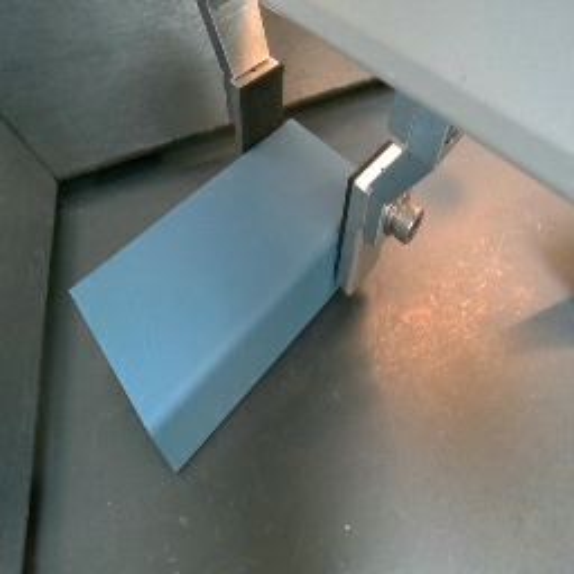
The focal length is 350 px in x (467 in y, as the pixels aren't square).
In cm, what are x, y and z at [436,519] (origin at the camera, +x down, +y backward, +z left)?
(5.2, -10.4, -4.7)

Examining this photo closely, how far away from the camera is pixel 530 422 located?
0.117 metres

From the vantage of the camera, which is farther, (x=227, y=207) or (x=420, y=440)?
(x=227, y=207)

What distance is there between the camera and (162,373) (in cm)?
10.6

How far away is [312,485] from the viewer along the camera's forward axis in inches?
4.36

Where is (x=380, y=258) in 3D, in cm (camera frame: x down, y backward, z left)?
(-1.0, -15.6, -4.4)

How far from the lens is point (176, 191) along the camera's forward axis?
18.6 cm

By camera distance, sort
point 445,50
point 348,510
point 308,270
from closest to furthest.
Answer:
point 445,50, point 348,510, point 308,270

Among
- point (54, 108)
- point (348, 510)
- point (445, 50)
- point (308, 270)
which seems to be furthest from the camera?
point (54, 108)

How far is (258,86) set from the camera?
14.6 centimetres

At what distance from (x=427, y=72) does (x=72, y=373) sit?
139 mm

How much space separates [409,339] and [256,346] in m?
0.059

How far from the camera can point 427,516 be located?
0.105 m

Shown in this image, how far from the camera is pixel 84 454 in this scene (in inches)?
4.65

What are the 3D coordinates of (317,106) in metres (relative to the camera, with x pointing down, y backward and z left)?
(-0.086, -0.219, -0.023)

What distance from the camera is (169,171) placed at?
0.195m

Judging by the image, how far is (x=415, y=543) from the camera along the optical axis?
0.333ft

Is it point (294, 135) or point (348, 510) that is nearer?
point (348, 510)

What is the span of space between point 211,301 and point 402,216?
67 mm

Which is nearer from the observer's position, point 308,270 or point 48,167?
point 308,270

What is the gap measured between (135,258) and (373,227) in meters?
0.084

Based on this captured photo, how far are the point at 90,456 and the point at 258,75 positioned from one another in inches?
4.93
